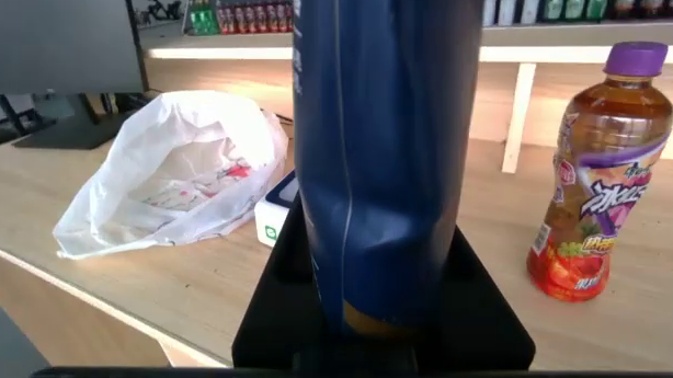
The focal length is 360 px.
Out of the spot at pixel (637, 70) and the spot at pixel (384, 249), the one further from the camera is the spot at pixel (637, 70).
Checking the spot at pixel (632, 253) against the spot at pixel (360, 84), the one with less depth is the spot at pixel (360, 84).
Comparing the spot at pixel (297, 310) and the spot at pixel (522, 84), the more distant object is the spot at pixel (522, 84).
The spot at pixel (213, 355) is at a depth of 32.5 cm.
A straight line from the spot at pixel (522, 84) to the spot at pixel (297, 310) would be 47.7 cm long.
The estimated distance from the spot at pixel (360, 84) to the spot at pixel (384, 249) is 2.6 cm.
